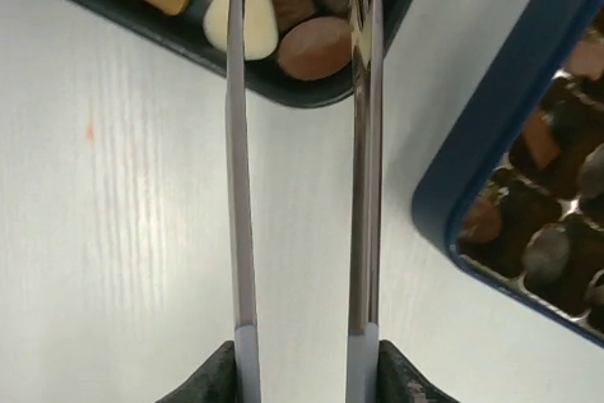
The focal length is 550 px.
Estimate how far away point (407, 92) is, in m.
0.27
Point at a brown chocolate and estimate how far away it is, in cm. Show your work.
Location: (316, 45)
Endpoints: (314, 18), (314, 79)
Size in pixels = 79 - 18 = 61 px
True size ≈ 2.5 cm
Distance from the camera = focal length × true size / size in pixels = 550 × 2.5 / 61 = 22.5 cm
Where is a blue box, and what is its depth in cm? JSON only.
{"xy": [567, 0], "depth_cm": 22.5}
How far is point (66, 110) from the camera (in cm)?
25.5
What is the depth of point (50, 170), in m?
0.26
